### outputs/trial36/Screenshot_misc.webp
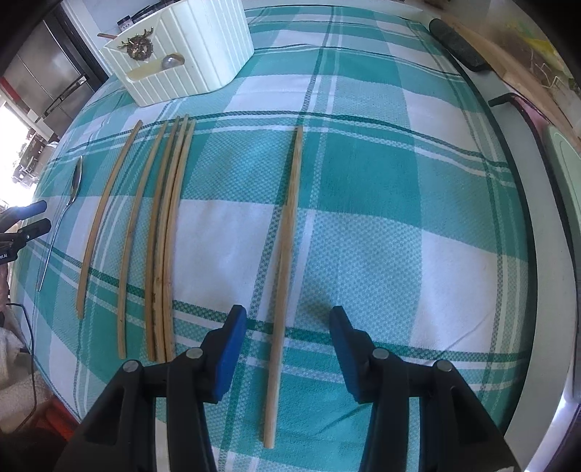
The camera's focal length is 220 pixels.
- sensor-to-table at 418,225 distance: 13 cm
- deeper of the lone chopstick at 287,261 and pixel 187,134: Pixel 187,134
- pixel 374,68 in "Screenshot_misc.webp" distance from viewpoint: 18 cm
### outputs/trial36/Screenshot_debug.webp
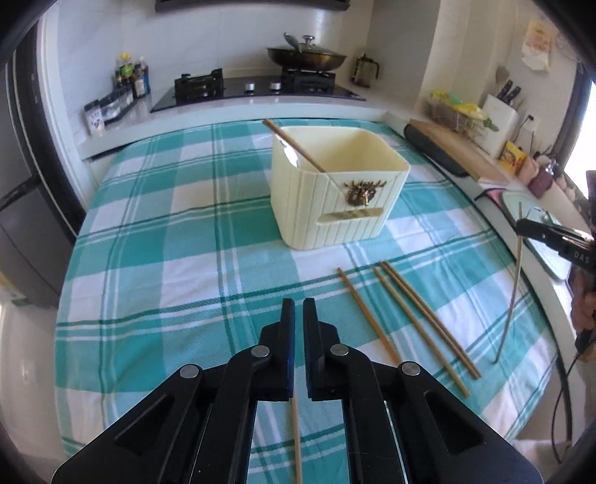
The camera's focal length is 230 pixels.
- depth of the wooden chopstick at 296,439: 17 cm
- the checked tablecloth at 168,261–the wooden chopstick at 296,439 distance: 27 cm
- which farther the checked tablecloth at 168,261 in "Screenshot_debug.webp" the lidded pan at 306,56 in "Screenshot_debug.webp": The lidded pan
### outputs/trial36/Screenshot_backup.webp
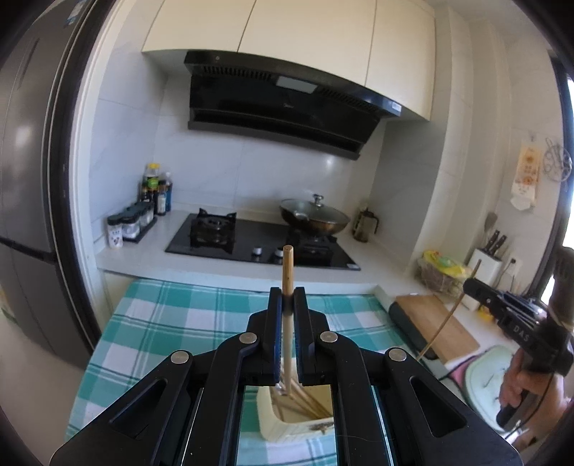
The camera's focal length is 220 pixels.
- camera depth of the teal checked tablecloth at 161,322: 48 cm
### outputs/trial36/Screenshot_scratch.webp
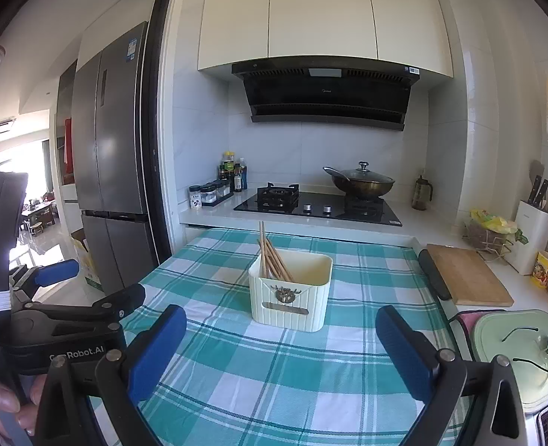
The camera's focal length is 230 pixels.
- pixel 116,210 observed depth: 109 cm
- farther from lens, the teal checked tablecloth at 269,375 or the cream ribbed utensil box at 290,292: The cream ribbed utensil box
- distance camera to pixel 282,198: 114 cm
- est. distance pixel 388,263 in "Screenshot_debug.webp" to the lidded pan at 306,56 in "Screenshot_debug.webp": 75 cm
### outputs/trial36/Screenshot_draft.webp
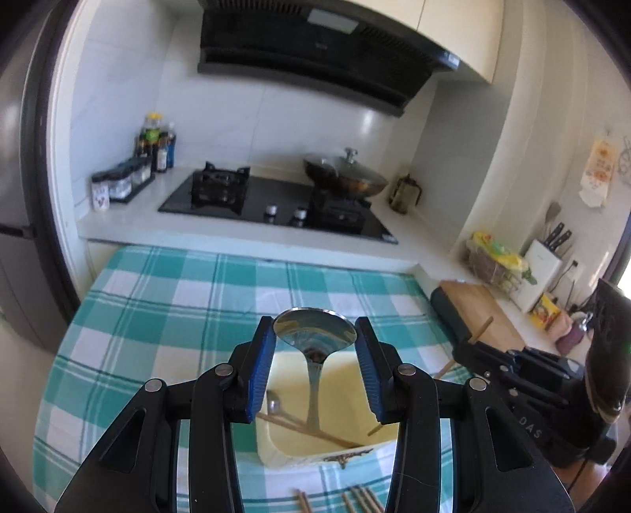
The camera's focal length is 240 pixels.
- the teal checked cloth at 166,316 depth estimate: 39 cm
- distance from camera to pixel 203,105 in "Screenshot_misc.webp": 19 cm
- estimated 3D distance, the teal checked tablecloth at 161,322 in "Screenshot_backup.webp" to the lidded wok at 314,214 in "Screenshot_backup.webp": 66 cm
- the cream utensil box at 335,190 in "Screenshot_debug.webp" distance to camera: 24 cm
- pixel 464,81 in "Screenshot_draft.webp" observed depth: 70 cm
